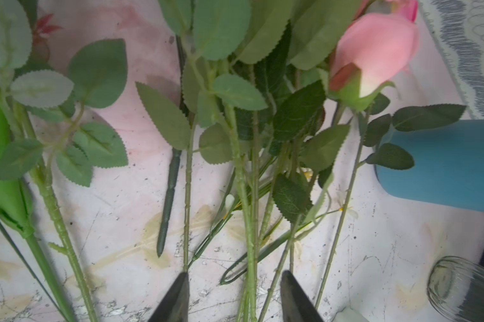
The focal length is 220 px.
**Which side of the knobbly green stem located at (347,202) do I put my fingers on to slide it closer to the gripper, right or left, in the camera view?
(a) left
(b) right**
b

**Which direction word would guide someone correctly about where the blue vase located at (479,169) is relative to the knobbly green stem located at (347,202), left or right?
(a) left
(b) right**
b

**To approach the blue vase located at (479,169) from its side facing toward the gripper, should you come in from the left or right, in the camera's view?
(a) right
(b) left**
b

